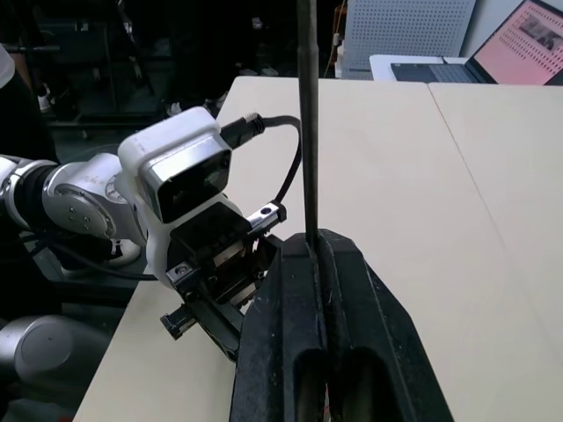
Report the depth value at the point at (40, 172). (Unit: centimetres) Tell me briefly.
The z-distance from the camera to the point at (40, 172) is 28.5 centimetres.
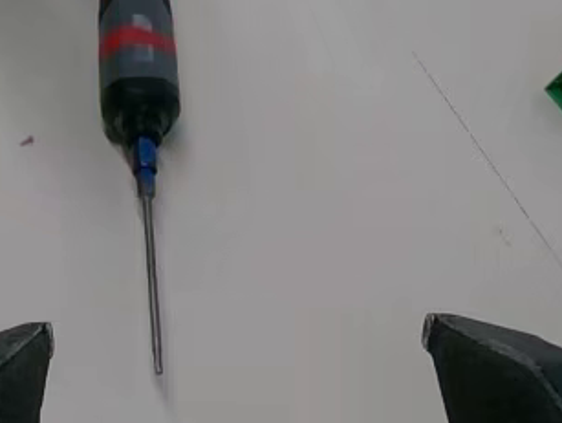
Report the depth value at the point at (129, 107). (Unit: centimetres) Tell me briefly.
The z-distance from the camera to the point at (129, 107) is 28.3 centimetres.
